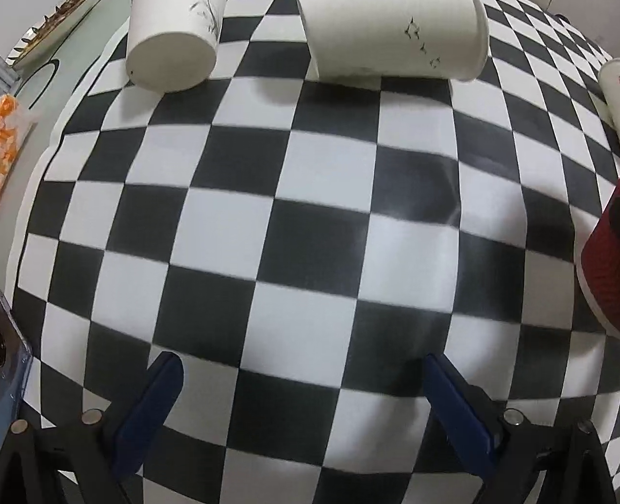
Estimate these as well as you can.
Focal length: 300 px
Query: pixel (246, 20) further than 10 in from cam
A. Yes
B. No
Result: B
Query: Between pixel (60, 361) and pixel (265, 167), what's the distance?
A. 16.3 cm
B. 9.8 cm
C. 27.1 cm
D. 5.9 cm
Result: A
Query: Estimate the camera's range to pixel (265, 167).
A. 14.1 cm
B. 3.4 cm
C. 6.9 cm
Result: A
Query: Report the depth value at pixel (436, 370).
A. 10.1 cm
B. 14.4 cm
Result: A
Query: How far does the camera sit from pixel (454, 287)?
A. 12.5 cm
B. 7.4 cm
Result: A
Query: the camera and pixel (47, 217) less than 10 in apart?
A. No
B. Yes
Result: B
